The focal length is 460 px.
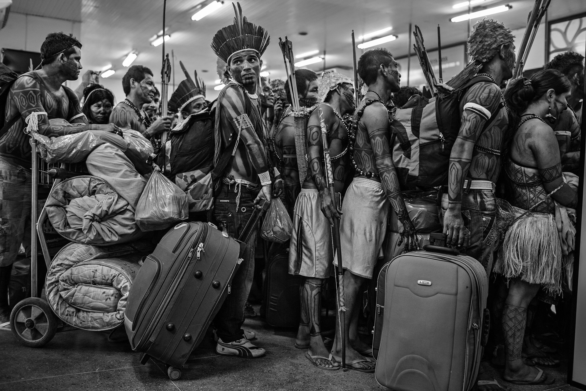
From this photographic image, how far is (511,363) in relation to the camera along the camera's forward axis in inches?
95.8

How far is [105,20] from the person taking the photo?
401 inches

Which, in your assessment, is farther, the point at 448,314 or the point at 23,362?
the point at 23,362

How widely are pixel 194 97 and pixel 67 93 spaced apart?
0.93 m

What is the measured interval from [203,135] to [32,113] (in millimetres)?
1021

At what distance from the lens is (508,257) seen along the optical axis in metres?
2.43

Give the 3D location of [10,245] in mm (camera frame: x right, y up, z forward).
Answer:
(-1896, -335, 3094)

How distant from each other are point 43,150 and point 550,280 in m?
2.86

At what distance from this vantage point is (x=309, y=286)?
2.77 meters

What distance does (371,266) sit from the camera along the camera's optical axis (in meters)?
2.59

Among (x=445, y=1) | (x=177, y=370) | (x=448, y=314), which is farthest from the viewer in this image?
(x=445, y=1)

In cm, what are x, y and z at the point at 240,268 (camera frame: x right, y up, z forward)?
(-31, -43, 272)

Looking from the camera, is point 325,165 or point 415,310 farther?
point 325,165

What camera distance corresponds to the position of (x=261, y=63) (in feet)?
9.30

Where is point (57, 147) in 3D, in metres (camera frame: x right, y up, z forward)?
(-1.33, 0.27, 2.60)

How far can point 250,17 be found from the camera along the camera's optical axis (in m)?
10.0

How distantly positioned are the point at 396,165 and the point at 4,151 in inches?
99.3

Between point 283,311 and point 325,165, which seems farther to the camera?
point 283,311

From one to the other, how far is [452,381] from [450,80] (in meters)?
1.55

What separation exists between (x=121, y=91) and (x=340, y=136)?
52.1ft

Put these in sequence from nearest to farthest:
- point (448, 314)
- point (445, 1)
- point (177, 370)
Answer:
point (448, 314) → point (177, 370) → point (445, 1)

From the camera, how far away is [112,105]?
12.9 feet

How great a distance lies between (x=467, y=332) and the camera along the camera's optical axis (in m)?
1.94
